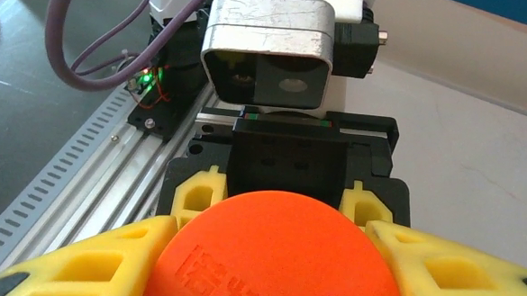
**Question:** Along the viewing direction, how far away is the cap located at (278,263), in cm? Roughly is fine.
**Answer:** about 7 centimetres

